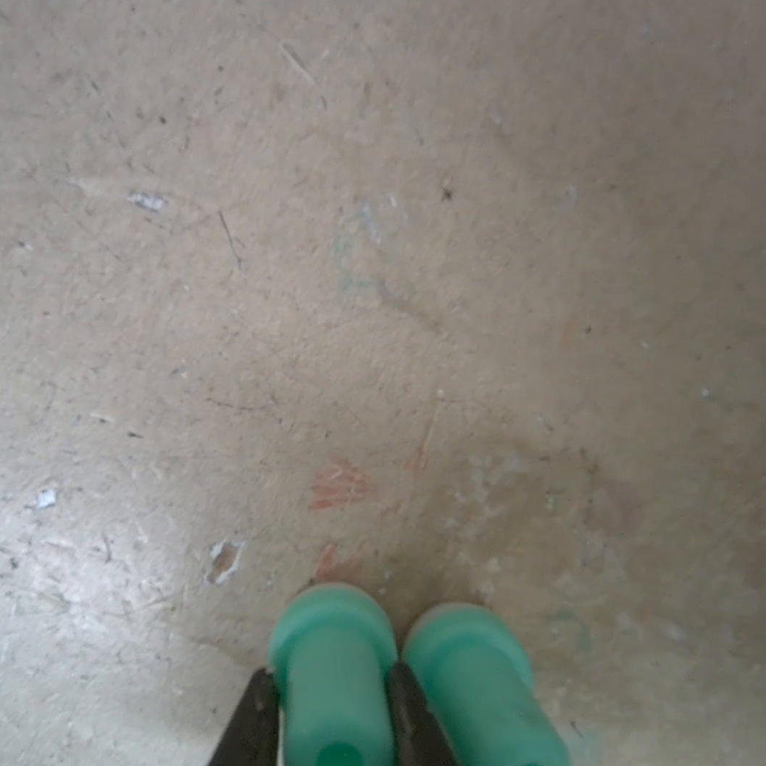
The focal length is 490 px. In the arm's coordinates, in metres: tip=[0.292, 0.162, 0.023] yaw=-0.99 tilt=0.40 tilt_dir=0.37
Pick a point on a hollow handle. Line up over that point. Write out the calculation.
Hollow handle: at (332, 727)
Spot straight below the gripper: (330, 694)
Error right in the image: about -0.001 m
Error up in the image: about 0.007 m (as if seen from straight overhead; perspective puts the point's pixel below the landing spot)
Image right, in the arm's axes = (cos(yaw), sin(yaw)) = (cos(-0.99), sin(-0.99)) = (0.549, -0.836)
Image up, in the arm's axes = (-sin(yaw), cos(yaw)) = (0.836, 0.549)
Move = error right * image right + error up * image up = -0.001 * (0.549, -0.836) + 0.007 * (0.836, 0.549) = (0.005, 0.005) m
New position = tip + move = (0.292, 0.162) + (0.005, 0.005) = (0.297, 0.167) m
Length of the move = sqrt(0.005^2 + 0.005^2) = 0.007 m
Lined up before the move (within 0.02 m)? 0.007 < 0.02, so yes
